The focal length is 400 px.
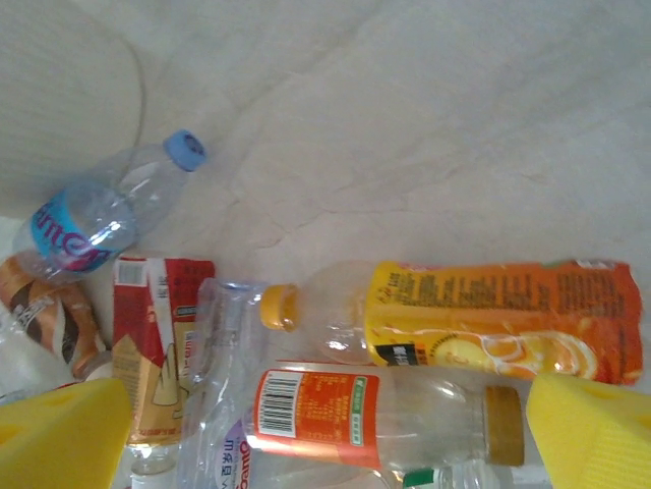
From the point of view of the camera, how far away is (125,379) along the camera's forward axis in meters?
0.287

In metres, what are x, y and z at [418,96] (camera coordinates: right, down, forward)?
(0.068, -0.104, 0.278)

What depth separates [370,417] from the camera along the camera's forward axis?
8.38 inches

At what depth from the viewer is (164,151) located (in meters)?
0.324

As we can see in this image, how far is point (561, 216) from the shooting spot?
0.766 ft

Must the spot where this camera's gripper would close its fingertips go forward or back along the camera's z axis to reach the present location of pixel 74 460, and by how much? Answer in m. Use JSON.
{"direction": "back", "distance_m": 0.018}

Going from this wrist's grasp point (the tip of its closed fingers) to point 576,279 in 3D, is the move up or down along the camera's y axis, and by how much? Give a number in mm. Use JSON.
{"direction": "up", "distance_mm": 20}

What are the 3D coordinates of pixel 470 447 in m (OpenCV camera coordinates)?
(0.080, 0.108, 0.213)

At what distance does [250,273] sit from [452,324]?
177 mm

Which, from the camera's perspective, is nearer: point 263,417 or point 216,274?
point 263,417

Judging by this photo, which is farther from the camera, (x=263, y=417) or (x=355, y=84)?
(x=355, y=84)

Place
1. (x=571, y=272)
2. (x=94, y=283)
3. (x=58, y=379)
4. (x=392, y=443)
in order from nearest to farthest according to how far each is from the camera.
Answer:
(x=571, y=272) → (x=392, y=443) → (x=58, y=379) → (x=94, y=283)

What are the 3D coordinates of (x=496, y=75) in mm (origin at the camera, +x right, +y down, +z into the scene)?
(114, -110, 256)

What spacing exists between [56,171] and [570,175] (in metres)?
0.395

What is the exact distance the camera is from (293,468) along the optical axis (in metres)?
0.292

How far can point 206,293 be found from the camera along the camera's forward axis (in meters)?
0.308

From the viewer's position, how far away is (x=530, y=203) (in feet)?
0.792

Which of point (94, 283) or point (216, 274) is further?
point (94, 283)

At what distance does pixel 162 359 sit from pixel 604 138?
0.317 meters

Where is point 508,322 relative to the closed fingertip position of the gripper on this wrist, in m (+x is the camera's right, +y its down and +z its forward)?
(0.086, 0.001, 0.093)

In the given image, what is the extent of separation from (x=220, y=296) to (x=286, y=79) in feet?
0.599

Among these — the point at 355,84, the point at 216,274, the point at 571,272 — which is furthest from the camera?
the point at 216,274

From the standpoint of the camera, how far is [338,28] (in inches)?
12.24

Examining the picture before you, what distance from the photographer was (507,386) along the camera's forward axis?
227 mm

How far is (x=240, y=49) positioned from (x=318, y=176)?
14.7cm

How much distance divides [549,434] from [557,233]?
0.592 ft

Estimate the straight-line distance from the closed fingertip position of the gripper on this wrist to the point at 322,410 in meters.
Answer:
0.144
